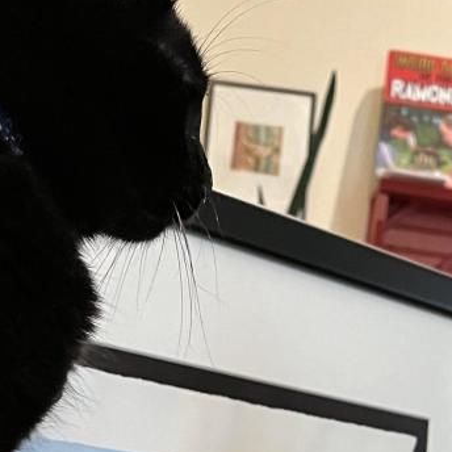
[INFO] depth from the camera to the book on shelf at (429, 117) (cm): 319.7
